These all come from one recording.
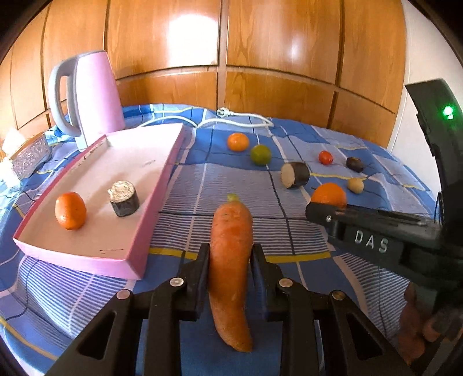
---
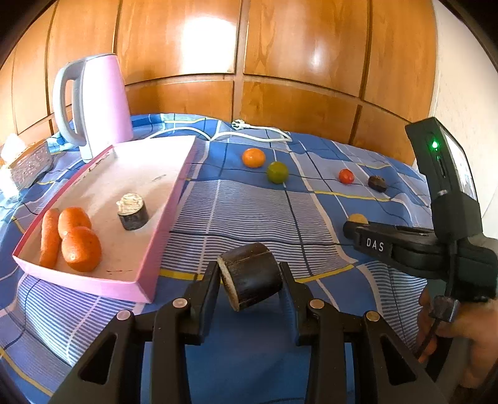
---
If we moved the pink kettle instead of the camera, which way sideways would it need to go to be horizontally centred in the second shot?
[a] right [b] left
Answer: [a] right
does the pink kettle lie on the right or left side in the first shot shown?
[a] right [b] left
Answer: [b] left
